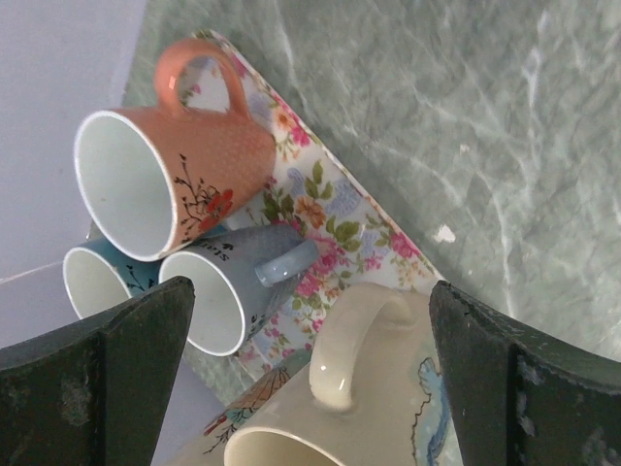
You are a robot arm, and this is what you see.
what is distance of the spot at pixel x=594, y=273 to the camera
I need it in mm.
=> It's roughly 214 mm from the lens.
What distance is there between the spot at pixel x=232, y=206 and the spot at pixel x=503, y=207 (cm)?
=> Just about 15.5 cm.
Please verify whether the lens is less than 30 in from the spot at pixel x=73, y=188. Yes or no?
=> Yes.
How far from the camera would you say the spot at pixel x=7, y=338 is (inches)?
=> 16.8 in, roughly.
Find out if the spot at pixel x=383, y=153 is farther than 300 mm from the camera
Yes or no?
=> No.
